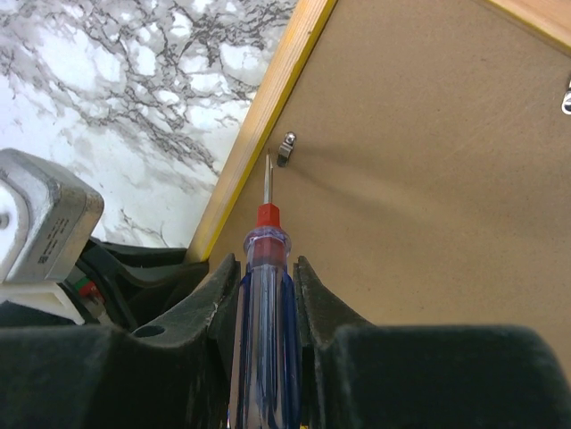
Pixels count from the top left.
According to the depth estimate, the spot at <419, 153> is 181 mm from the camera.
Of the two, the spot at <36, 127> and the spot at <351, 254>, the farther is the spot at <36, 127>.
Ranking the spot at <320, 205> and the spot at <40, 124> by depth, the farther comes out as the spot at <40, 124>.
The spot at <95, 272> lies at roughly 171 mm from the camera.
